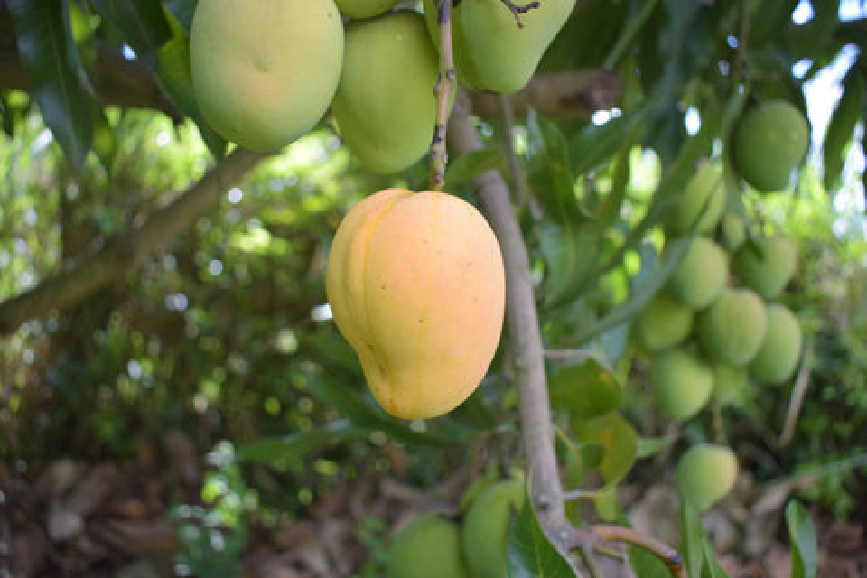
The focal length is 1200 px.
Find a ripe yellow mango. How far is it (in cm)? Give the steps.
Location: (418, 298)
Endpoints: (403, 190), (434, 416)
Apparent size = sqrt((434 - 403)^2 + (416 - 190)^2) = 228 px
Physical size: about 10.9 cm
Distance = focal length * physical size / apparent size = 1200 * 10.9 / 228 = 57.4 cm
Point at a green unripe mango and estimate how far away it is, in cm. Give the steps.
Location: (387, 91)
Endpoints: (383, 172), (391, 13)
Apparent size = sqrt((391 - 383)^2 + (172 - 13)^2) = 159 px
Physical size: about 8.7 cm
Distance = focal length * physical size / apparent size = 1200 * 8.7 / 159 = 65.7 cm
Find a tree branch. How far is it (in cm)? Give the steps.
Location: (519, 336)
Endpoints: (465, 102), (562, 546)
Apparent size = sqrt((562 - 465)^2 + (546 - 102)^2) = 454 px
Physical size: about 29.9 cm
Distance = focal length * physical size / apparent size = 1200 * 29.9 / 454 = 79.0 cm
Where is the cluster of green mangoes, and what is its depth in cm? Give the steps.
Location: (716, 320)
Endpoints: (701, 508), (719, 165)
Apparent size = sqrt((719 - 701)^2 + (508 - 165)^2) = 343 px
Physical size: about 33.9 cm
Distance = focal length * physical size / apparent size = 1200 * 33.9 / 343 = 118.6 cm
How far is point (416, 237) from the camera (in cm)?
56.4
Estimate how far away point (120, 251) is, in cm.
132.5
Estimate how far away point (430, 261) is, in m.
0.561
